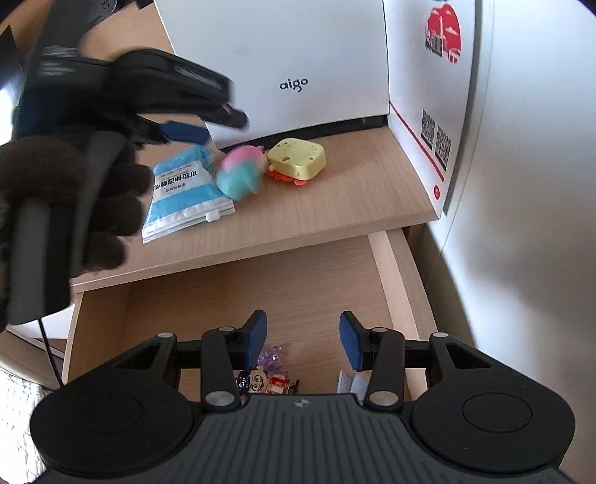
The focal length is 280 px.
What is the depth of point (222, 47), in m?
0.191
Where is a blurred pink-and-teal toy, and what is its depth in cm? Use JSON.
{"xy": [241, 171], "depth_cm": 22.9}
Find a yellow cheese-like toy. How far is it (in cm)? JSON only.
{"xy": [298, 160], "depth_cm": 24.2}
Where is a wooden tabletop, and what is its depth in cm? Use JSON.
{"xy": [335, 209], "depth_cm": 23.6}
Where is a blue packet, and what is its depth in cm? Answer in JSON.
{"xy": [186, 193], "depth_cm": 24.3}
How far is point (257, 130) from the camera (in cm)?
26.6
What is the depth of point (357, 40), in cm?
21.2
